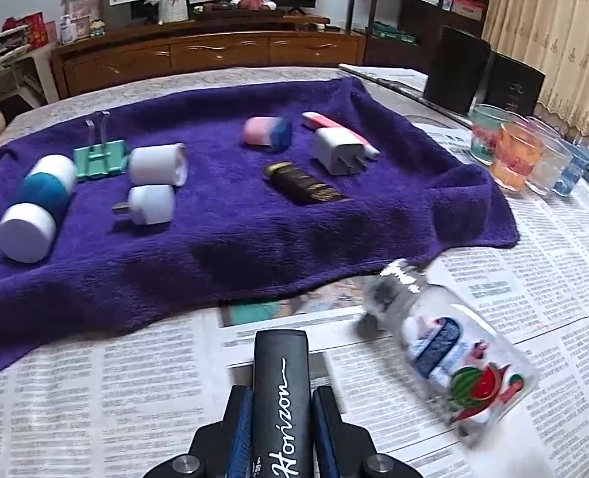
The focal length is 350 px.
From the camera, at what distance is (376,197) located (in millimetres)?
171

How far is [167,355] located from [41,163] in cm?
16.3

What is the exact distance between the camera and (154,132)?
28.5cm

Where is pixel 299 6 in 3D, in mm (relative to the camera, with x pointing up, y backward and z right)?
(1457, -1836, 43)

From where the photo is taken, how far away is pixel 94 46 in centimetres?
150.6

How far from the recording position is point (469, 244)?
209 mm

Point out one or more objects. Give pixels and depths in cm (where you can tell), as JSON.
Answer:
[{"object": "purple towel", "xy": [200, 253], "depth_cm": 14.3}, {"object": "white plug adapters", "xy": [151, 205], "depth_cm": 18.2}, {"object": "teal-and-white cylinder", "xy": [37, 208], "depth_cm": 15.8}, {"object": "clear pill bottle", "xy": [447, 351]}, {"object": "dark gold-printed tube", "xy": [307, 185], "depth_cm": 21.4}]

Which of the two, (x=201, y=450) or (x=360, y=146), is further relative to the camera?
(x=360, y=146)

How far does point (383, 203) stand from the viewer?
170 millimetres

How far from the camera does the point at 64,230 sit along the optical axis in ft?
0.613

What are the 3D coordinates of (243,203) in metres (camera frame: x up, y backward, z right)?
(0.022, -0.213, -0.030)

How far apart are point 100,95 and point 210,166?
0.324 metres

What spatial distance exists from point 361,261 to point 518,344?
9.7 centimetres

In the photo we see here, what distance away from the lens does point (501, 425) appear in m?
0.120

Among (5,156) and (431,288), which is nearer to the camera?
(431,288)

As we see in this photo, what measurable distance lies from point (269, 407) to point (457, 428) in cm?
8.2

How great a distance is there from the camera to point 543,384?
0.136 meters

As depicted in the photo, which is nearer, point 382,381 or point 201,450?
point 201,450
